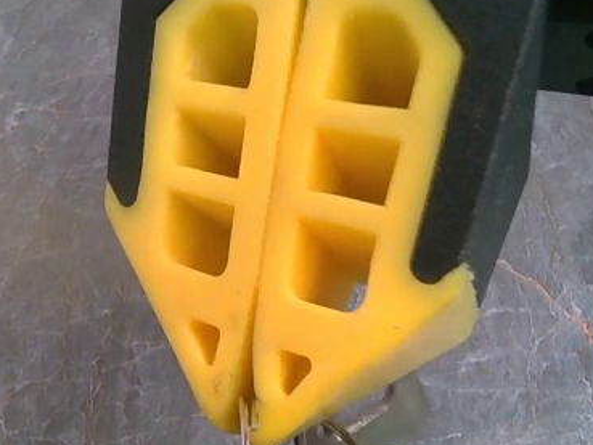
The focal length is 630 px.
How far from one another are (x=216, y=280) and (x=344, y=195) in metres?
0.022

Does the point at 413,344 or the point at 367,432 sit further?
the point at 367,432

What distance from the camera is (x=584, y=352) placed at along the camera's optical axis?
26.8cm

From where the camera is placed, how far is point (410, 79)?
82mm

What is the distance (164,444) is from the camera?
0.239m

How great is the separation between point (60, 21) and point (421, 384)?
0.335 m

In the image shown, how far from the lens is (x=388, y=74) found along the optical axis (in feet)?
0.277

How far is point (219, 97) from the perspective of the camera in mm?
85

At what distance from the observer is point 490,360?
0.265 meters

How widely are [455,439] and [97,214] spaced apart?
199mm

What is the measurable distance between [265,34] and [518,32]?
0.096 feet

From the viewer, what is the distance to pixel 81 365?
0.854 feet

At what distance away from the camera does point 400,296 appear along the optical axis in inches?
2.95

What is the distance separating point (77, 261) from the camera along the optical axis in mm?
297

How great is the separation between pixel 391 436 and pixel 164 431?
8.9 centimetres

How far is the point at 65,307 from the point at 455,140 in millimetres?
245

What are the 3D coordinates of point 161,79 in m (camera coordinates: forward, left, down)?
(0.088, 0.019, -0.020)

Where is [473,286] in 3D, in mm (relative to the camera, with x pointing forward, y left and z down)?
(77, -21, 8)

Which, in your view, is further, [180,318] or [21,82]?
[21,82]

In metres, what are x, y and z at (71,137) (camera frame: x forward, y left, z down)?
(0.352, 0.127, -0.048)

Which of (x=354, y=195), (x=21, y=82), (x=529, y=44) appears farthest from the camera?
(x=21, y=82)

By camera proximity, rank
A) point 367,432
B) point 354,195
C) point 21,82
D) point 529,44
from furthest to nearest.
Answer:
point 21,82 > point 367,432 > point 354,195 > point 529,44

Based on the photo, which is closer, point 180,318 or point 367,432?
point 180,318
